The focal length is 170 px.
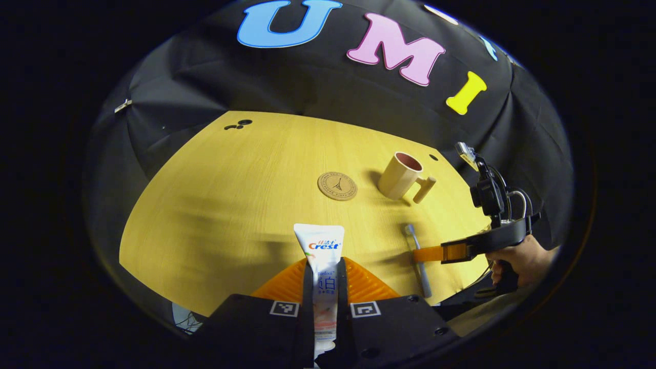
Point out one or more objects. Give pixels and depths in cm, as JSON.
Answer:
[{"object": "cup", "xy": [400, 177], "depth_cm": 33.6}, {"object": "toothbrush", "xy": [425, 279], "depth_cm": 22.5}, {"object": "white toothpaste tube", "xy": [323, 251], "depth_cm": 13.3}]

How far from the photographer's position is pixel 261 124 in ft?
1.655

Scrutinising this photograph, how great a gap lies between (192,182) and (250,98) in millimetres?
456

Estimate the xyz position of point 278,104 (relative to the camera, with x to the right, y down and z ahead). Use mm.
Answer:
(-200, -378, 547)

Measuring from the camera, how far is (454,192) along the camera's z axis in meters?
0.500

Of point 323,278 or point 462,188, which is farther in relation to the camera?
point 462,188

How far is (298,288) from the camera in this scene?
8.8 centimetres

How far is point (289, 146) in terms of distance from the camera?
439 millimetres

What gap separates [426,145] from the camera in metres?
0.764

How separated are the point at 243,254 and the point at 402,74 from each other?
2.448 ft

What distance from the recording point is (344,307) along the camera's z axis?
0.225 ft

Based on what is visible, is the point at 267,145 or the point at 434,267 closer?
the point at 434,267

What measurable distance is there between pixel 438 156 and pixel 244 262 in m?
0.935

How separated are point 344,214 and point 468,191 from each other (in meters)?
0.665

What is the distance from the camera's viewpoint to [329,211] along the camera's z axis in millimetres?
309

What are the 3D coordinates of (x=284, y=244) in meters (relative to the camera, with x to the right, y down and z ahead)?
(-0.069, 0.099, 0.235)

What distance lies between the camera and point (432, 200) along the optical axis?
42.3 centimetres

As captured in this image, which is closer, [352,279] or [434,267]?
[352,279]
